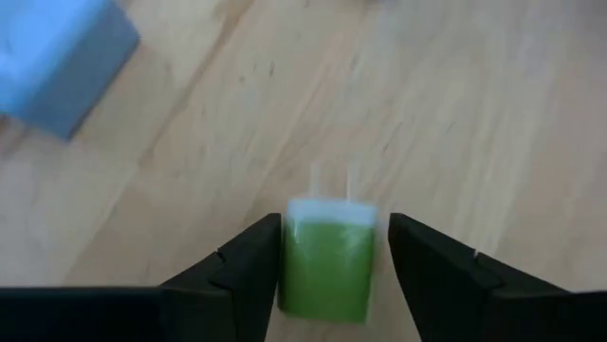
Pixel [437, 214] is 0.0 centimetres above the table.
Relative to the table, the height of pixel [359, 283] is 2.0 centimetres.
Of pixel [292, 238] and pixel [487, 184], pixel [292, 238] is higher.
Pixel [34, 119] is 1.9 centimetres above the table.
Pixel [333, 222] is 2.5 centimetres above the table.
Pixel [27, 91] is 2.6 centimetres above the table.
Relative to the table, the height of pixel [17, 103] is 2.6 centimetres.
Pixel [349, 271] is 2.2 centimetres above the table.
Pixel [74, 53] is 2.2 centimetres above the table.
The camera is 12.0 centimetres above the table.
